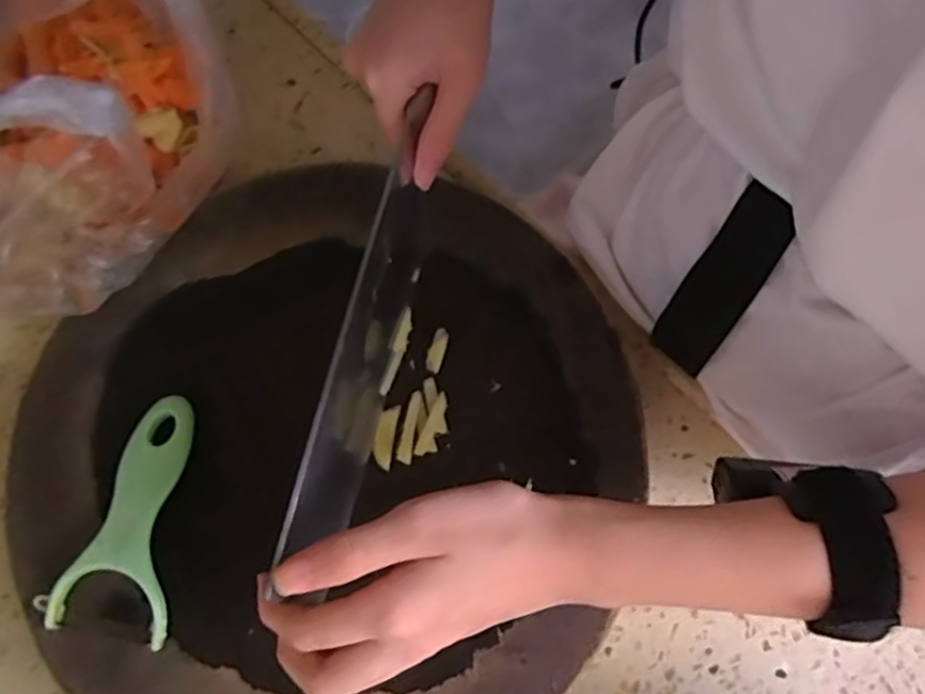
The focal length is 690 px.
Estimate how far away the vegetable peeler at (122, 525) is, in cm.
35.0
